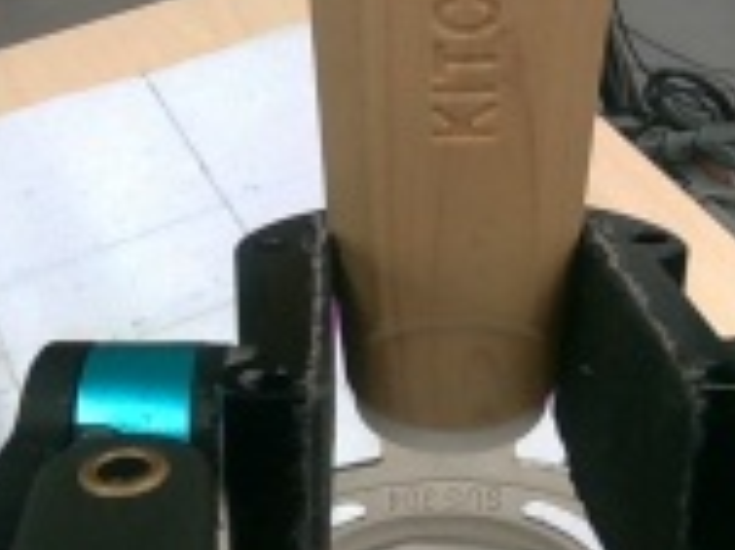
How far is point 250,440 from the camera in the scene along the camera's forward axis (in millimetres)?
74

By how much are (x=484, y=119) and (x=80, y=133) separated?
1.740 feet

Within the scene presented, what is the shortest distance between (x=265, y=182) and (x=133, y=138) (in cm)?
8.6

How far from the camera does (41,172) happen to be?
0.565 meters

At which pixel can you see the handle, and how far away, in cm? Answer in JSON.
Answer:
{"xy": [469, 21], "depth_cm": 8.5}

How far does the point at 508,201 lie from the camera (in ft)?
0.303

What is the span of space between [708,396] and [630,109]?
1640 mm

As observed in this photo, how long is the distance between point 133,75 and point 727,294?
0.372 metres

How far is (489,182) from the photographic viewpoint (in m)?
0.091

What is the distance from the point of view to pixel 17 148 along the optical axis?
0.579m

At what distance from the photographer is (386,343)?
0.323 ft

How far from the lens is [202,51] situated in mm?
666

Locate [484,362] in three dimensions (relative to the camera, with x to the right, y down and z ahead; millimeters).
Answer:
(11, 8, 98)

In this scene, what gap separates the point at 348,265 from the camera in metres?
0.098

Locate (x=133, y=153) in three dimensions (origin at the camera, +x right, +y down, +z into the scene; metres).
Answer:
(-0.128, -0.067, 0.574)
